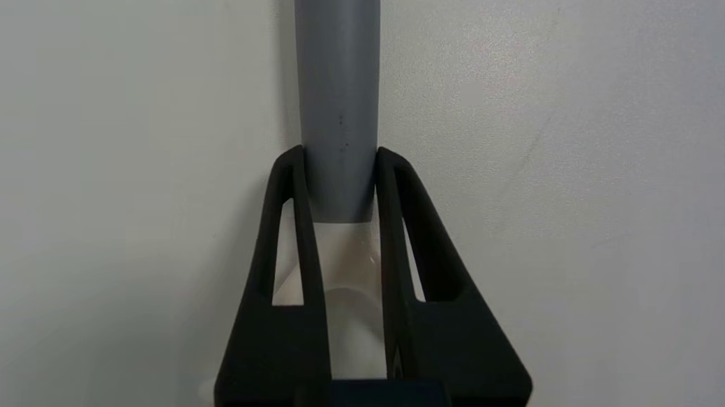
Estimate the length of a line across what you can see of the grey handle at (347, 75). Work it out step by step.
True size ≈ 2.2 cm
Endpoints: (297, 75), (379, 75)
Apparent size = 379 − 297 = 82 px
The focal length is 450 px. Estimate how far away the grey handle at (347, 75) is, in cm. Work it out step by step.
Distance from the camera = focal length × true size ÷ apparent size = 450 × 2.2 ÷ 82 = 12.1 cm
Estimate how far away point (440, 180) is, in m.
0.140
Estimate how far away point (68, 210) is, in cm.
14.2
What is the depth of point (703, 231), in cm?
13.8
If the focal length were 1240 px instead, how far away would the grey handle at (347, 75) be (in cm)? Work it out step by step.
Distance from the camera = focal length × true size ÷ apparent size = 1240 × 2.2 ÷ 82 = 33.3 cm
